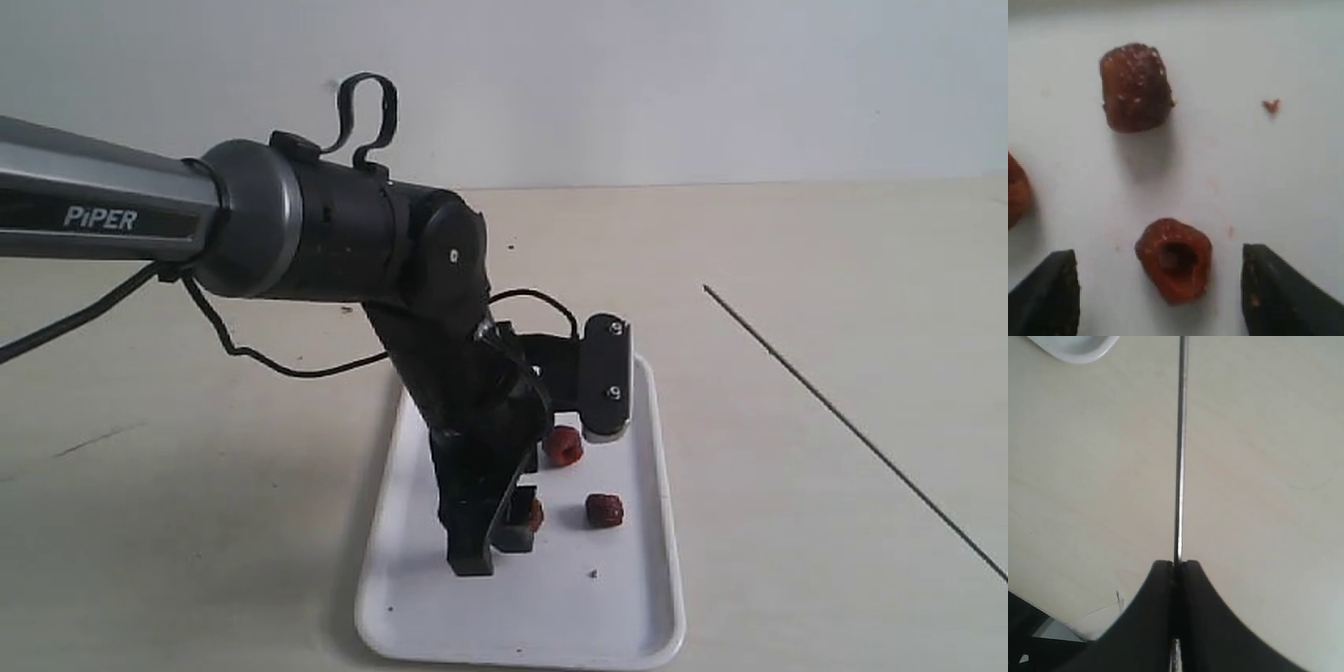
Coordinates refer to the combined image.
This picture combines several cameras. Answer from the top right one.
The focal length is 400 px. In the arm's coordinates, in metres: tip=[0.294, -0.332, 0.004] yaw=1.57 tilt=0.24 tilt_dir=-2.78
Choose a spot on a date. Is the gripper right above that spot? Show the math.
Date: at (1176, 258)
Spot straight below the gripper: (1158, 272)
Error right in the image ≈ 0.005 m
Error up in the image ≈ 0.002 m
Image right, in the arm's axes = (cos(yaw), sin(yaw)) = (cos(1.57), sin(1.57)) = (0.001, 1.000)
Image up, in the arm's axes = (-sin(yaw), cos(yaw)) = (-1.000, 0.001)
Move = error right × image right + error up × image up = 0.005 × (0.001, 1.000) + 0.002 × (-1.000, 0.001) = (-0.002, 0.005) m
New position = tip + move = (0.294, -0.332) + (-0.002, 0.005) = (0.292, -0.327) m
Distance to move = √((-0.002)² + 0.005²) = 0.005 m
Lined up (within 0.02 m)? 0.005 < 0.02, so yes
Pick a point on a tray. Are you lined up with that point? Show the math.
Tray: at (1318, 172)
Spot straight below the gripper: (1158, 272)
Error right in the image ≈ 0.049 m
Error up in the image ≈ 0.030 m
Image right, in the arm's axes = (cos(yaw), sin(yaw)) = (cos(1.57), sin(1.57)) = (0.001, 1.000)
Image up, in the arm's axes = (-sin(yaw), cos(yaw)) = (-1.000, 0.001)
Move = error right × image right + error up × image up = 0.049 × (0.001, 1.000) + 0.030 × (-1.000, 0.001) = (-0.030, 0.049) m
New position = tip + move = (0.294, -0.332) + (-0.030, 0.049) = (0.264, -0.283) m
Distance to move = √((-0.030)² + 0.049²) = 0.057 m
Lined up (within 0.02 m)? 0.057 ≥ 0.02, so no
